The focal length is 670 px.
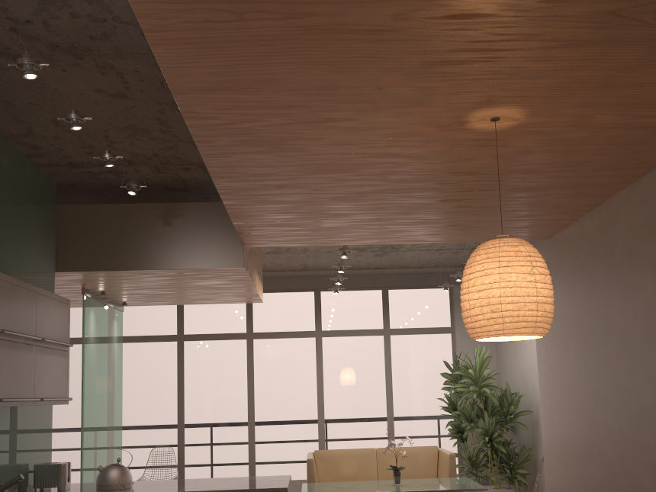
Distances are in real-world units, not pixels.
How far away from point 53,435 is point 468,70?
8855 millimetres

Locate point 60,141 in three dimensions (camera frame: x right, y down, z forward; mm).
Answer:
(-1909, -739, 4945)

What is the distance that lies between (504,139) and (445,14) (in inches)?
49.2

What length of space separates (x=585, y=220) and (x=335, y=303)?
5.49 meters

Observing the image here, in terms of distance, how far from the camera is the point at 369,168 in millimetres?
3838

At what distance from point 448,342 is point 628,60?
7621mm

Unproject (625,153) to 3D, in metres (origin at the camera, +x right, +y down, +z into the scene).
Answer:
(1.63, -0.50, 3.72)

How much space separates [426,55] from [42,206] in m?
3.90

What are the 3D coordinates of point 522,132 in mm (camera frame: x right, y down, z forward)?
(959, -557, 3380)

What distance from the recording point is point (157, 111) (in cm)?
450

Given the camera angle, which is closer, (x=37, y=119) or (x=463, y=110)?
(x=463, y=110)

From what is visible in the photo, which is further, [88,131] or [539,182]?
[88,131]

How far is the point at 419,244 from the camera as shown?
338 inches

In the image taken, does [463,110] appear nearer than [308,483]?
Yes

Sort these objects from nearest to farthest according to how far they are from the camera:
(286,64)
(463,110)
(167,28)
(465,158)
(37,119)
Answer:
1. (167,28)
2. (286,64)
3. (463,110)
4. (465,158)
5. (37,119)

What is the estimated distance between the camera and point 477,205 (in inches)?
183

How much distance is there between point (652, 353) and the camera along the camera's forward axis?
3958 millimetres

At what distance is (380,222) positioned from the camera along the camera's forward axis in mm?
5021

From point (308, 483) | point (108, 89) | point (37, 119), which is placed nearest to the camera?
point (108, 89)

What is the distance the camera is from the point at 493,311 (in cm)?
284

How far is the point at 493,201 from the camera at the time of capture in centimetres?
457

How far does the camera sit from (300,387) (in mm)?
9774

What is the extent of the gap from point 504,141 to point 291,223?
1935mm
